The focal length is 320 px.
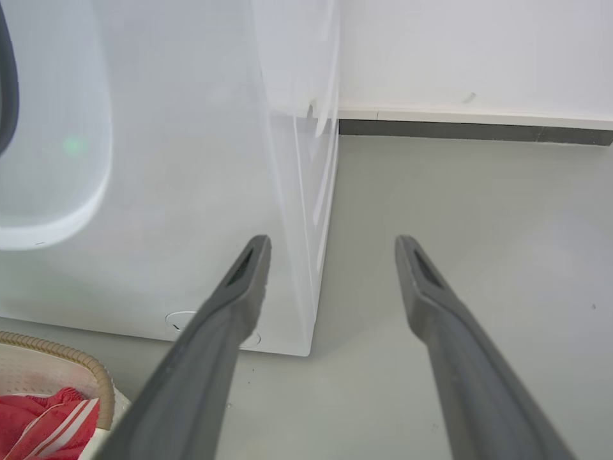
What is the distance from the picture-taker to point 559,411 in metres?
0.37

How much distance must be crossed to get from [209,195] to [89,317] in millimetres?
341

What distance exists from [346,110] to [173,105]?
0.70 meters

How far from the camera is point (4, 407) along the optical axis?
0.36 meters

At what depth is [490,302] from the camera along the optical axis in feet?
1.58

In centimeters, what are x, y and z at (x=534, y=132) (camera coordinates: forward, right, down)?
(73.5, 56.4, -24.2)

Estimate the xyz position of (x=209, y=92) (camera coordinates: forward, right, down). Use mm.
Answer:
(157, -48, -67)

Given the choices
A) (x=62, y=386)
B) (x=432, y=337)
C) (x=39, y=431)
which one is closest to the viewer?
(x=432, y=337)

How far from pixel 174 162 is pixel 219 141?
0.122 feet

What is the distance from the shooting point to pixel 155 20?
0.14m

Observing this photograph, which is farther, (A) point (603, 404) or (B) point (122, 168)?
(A) point (603, 404)

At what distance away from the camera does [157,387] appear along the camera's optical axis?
63 millimetres

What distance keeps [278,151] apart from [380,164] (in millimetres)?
606

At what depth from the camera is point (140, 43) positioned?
0.14 meters

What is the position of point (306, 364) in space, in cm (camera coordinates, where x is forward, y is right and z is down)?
(44.6, 0.0, 18.9)

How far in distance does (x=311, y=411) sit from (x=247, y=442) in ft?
0.28

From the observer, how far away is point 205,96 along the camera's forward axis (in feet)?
0.52

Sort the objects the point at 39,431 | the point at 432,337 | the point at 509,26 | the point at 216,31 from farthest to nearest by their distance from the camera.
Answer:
the point at 509,26
the point at 39,431
the point at 216,31
the point at 432,337

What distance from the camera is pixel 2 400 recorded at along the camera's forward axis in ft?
1.23

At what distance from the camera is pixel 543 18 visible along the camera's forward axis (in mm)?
571

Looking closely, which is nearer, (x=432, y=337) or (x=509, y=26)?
(x=432, y=337)

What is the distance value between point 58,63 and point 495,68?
774mm

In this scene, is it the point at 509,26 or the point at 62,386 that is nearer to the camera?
the point at 62,386
